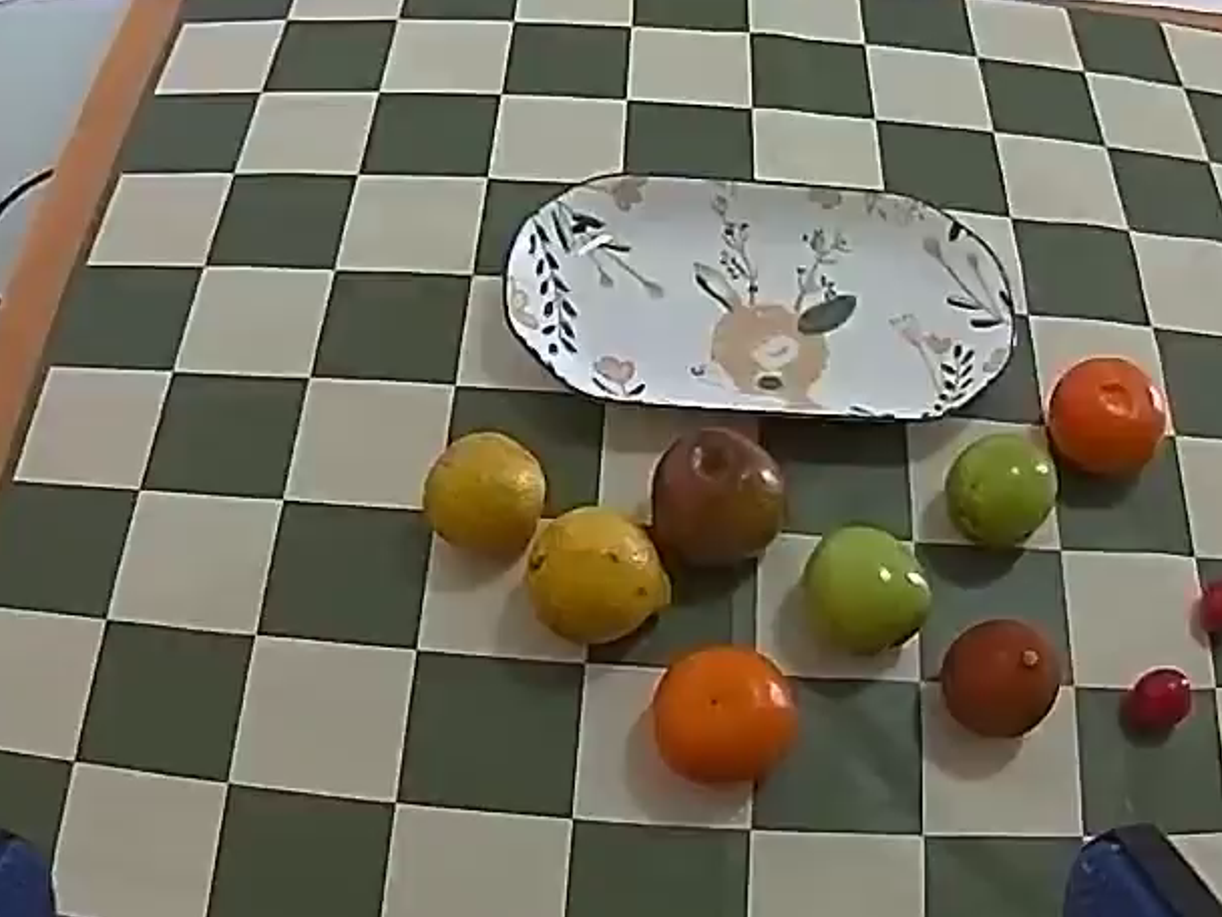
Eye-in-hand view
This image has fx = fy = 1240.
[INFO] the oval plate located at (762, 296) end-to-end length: 11.0 inches
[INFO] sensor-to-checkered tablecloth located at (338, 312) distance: 26.3 inches
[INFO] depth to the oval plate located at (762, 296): 25.9 inches
